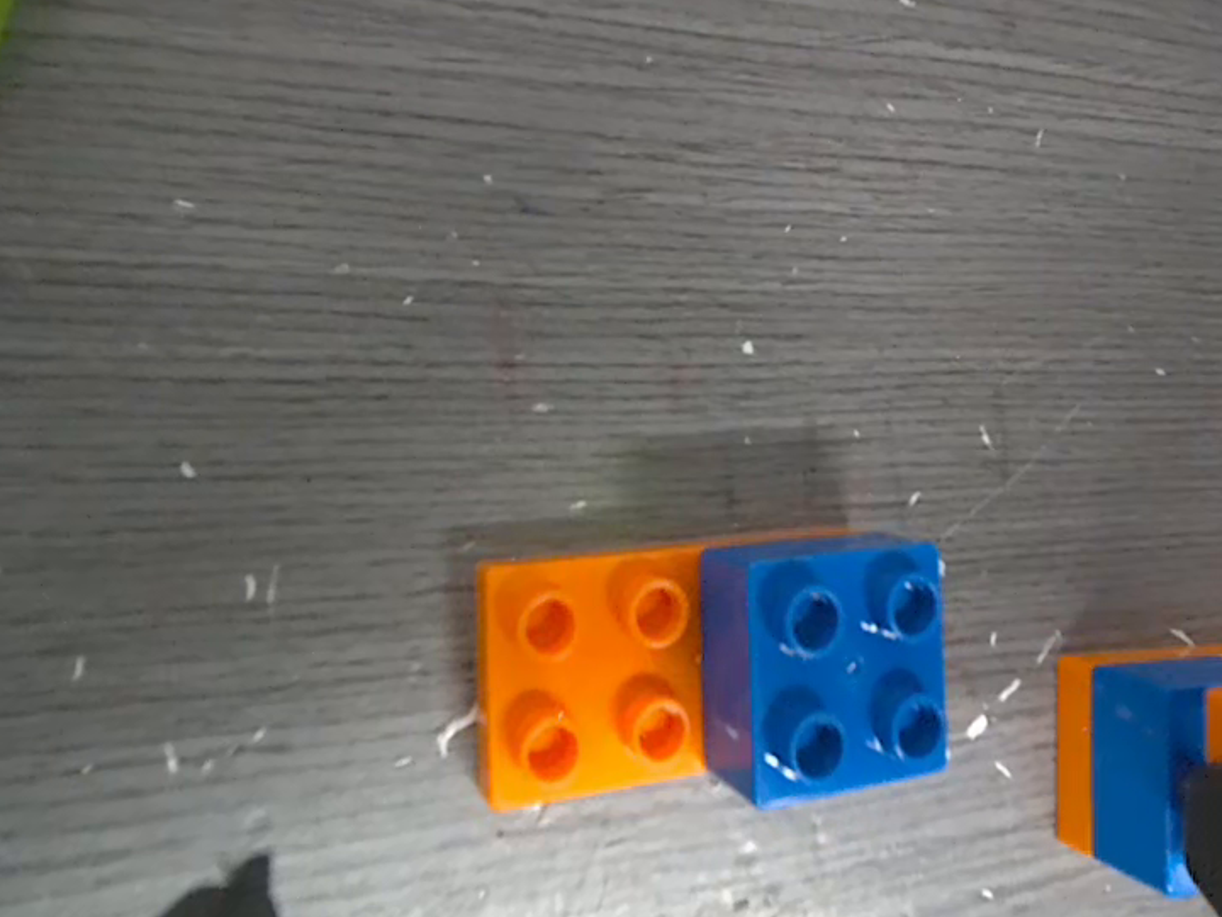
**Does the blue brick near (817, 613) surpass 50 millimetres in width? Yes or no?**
no

